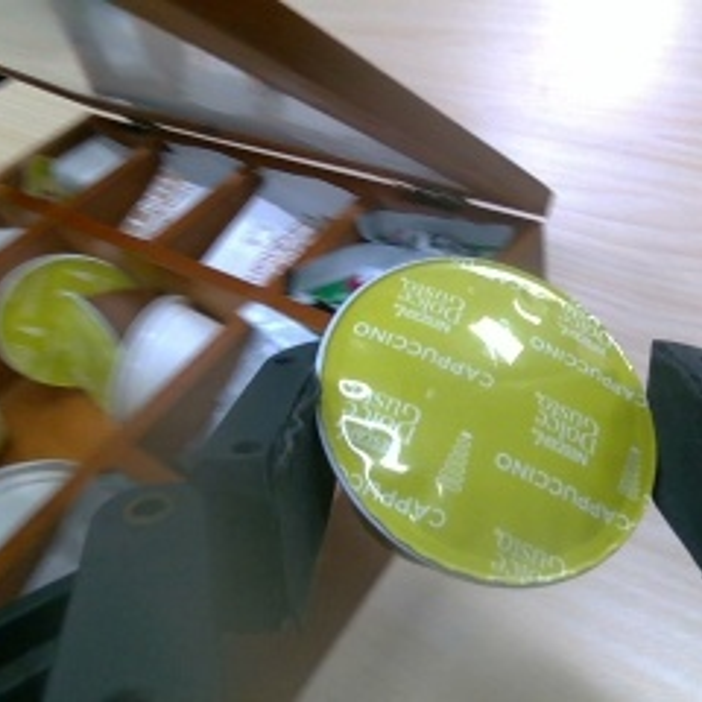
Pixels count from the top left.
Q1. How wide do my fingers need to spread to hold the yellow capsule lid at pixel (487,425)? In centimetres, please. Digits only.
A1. 4.7

